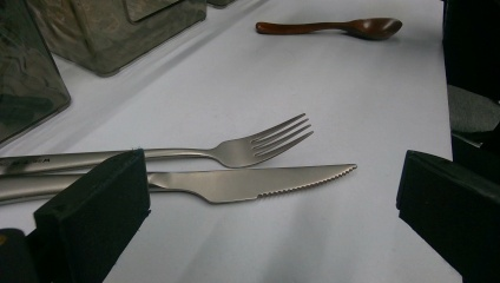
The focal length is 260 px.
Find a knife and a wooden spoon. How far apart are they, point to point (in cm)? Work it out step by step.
Knife: at (238, 185), depth ≈ 15.3 cm
Wooden spoon: at (377, 28), depth ≈ 29.9 cm
Difference in the image plane ≈ 22.3 cm
Depth difference = 29.9 − 15.3 = 14.6 cm
Total distance = √(difference in the image plane² + depth difference²) = √(22.3² + 14.6²) = 26.7 cm
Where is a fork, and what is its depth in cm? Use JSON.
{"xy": [245, 151], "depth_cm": 17.2}
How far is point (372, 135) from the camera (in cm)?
19.9
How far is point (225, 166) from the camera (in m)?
0.163
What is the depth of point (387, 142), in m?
0.196
